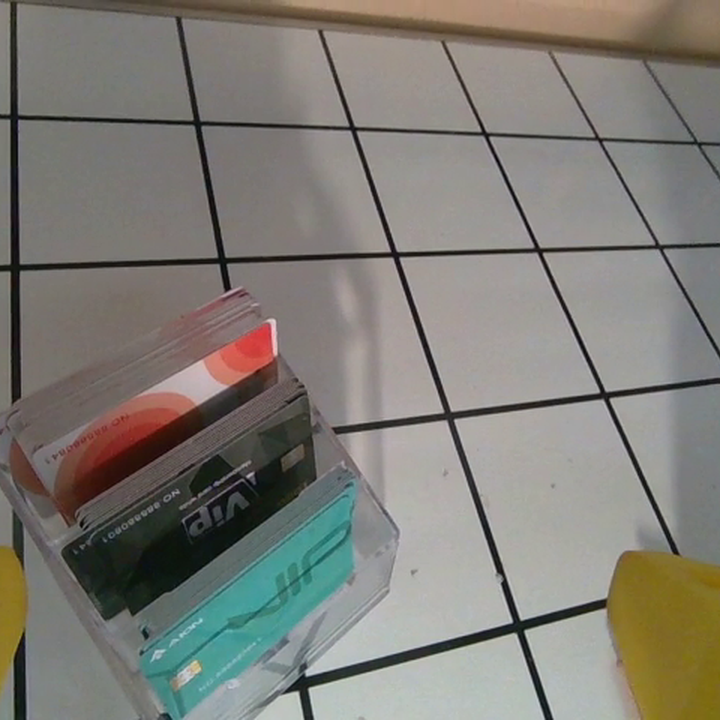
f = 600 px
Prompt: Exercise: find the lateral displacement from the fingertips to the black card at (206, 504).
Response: left by 3.6 cm

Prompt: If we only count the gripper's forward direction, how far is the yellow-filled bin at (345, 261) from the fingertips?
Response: not in view

